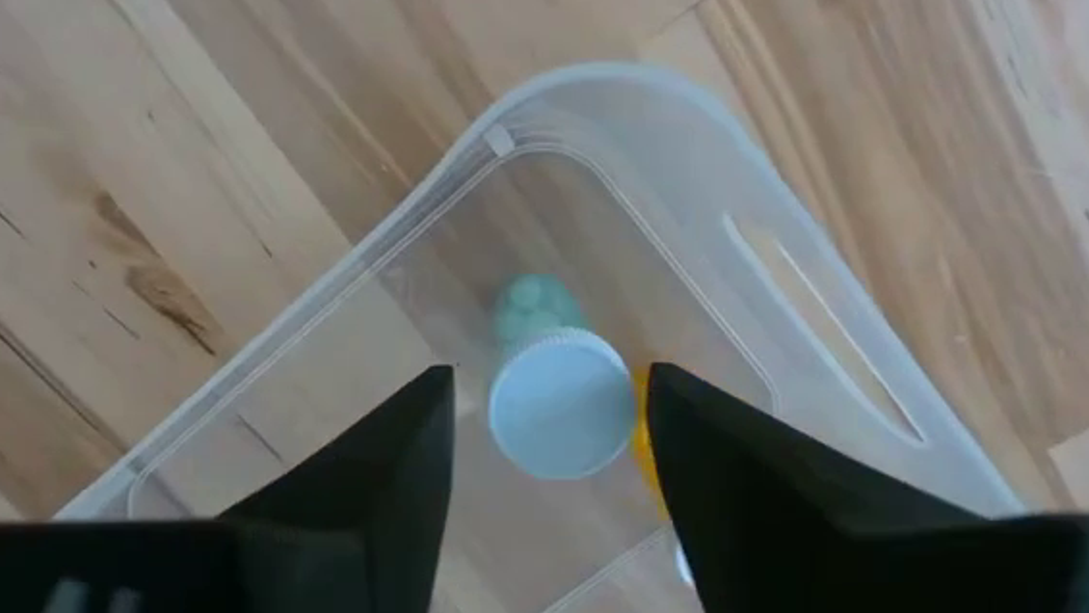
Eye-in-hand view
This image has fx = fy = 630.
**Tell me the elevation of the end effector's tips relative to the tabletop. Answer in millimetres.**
~65 mm

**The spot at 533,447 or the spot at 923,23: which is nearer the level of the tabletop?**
The spot at 923,23

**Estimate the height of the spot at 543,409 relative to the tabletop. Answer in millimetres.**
~68 mm

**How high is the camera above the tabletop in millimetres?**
~166 mm

